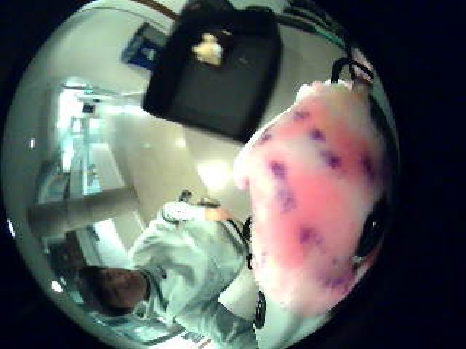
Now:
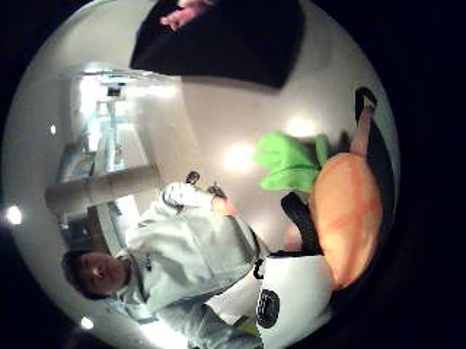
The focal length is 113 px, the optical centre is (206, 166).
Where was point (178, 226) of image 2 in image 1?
[181, 236]
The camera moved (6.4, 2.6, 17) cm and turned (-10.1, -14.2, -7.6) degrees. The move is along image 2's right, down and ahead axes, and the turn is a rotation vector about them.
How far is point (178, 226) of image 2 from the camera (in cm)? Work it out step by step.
Same point in image 1: (181, 236)
Lens distortion: too large to triangulate
Depth ~ 39.7 cm
